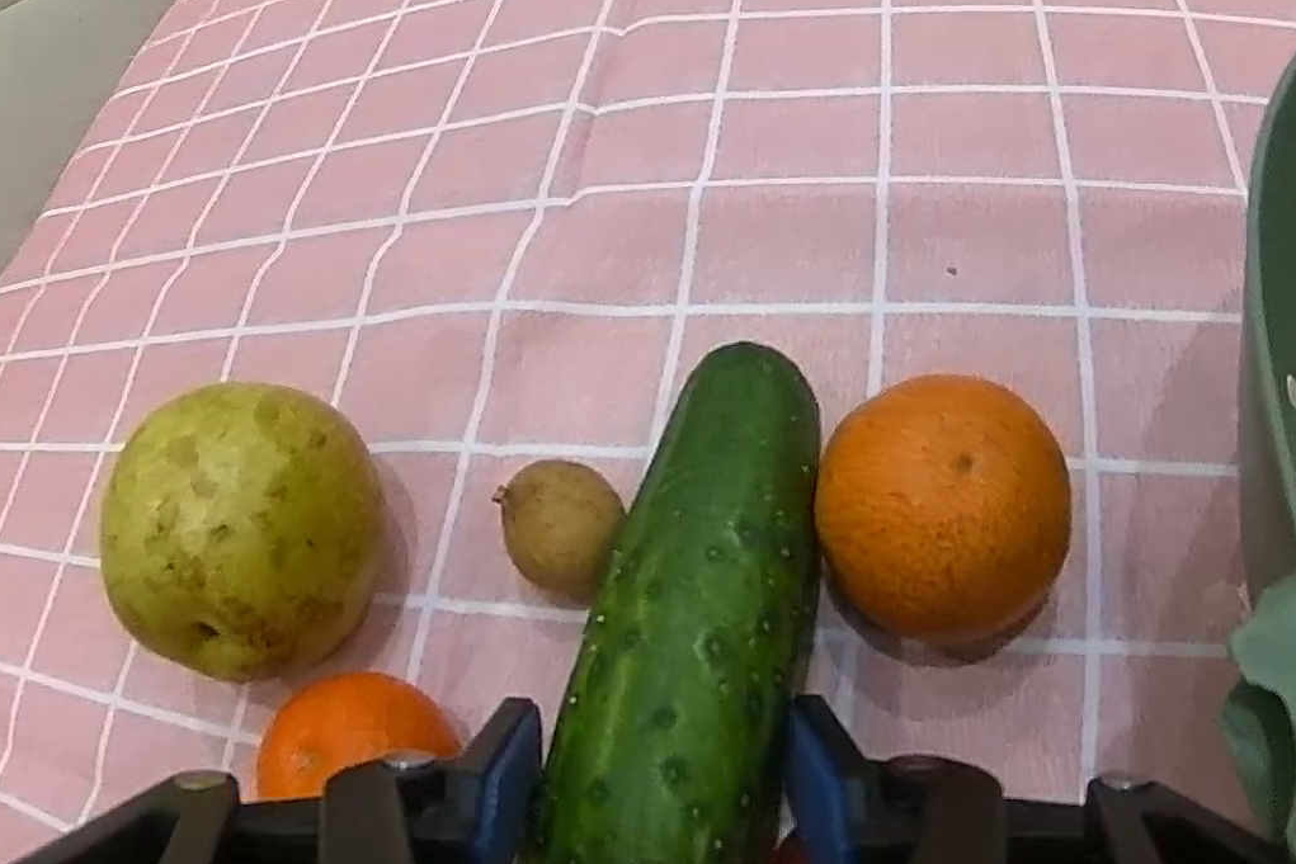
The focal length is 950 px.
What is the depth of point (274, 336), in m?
0.262
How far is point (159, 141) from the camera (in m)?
0.347
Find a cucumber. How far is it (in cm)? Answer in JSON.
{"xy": [653, 816], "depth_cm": 11.7}
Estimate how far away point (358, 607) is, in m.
0.192
